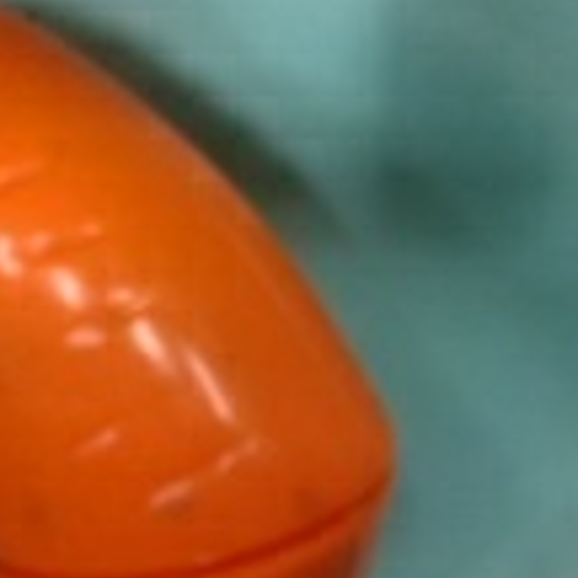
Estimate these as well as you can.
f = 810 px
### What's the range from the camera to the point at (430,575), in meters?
approximately 0.090 m

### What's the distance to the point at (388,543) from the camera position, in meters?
approximately 0.088 m

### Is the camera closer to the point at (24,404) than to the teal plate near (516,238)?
yes

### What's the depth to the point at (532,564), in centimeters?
approximately 8.8 cm

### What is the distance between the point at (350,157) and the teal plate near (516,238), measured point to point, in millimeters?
approximately 17 mm

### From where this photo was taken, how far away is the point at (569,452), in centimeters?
approximately 8.3 cm

